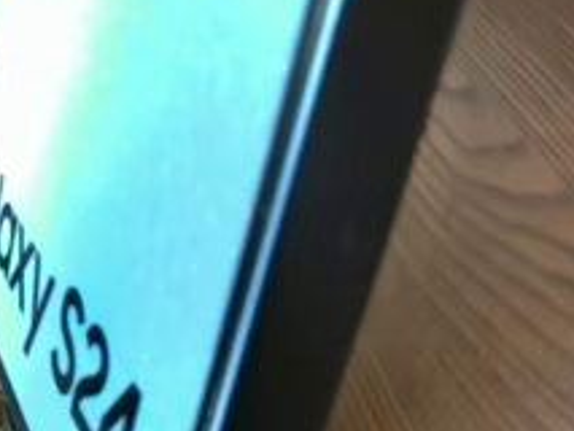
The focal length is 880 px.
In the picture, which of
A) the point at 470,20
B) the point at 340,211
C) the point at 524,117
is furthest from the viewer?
the point at 470,20

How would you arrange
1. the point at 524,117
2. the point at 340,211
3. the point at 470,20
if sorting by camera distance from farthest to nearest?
1. the point at 470,20
2. the point at 524,117
3. the point at 340,211

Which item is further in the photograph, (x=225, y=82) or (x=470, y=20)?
(x=470, y=20)

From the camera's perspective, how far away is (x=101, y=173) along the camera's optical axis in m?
0.07

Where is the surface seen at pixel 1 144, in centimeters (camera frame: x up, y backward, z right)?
(0.9, -10.0, -3.4)

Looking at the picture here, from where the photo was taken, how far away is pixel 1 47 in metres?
0.10

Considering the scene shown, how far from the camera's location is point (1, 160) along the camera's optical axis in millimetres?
100

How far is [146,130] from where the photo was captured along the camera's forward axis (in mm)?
63

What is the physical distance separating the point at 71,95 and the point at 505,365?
1.042 feet

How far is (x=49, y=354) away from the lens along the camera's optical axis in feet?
0.25

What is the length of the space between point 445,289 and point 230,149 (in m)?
0.36

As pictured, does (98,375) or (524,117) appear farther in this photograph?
(524,117)

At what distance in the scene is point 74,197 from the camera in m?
0.07

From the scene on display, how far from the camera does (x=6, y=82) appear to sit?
10.0cm

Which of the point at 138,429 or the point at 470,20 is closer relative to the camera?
the point at 138,429

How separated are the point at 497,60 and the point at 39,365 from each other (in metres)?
0.34

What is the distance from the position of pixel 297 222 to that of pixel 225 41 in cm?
1.3

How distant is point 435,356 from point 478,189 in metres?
0.07

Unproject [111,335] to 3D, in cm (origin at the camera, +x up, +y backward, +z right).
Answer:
(-0.9, -6.4, -1.3)

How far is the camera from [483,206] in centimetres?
39.1

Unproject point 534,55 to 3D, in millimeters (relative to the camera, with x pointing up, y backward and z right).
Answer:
(63, -379, 93)

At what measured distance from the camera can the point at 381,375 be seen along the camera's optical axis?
1.395ft

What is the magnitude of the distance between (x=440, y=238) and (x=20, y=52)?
0.33 meters
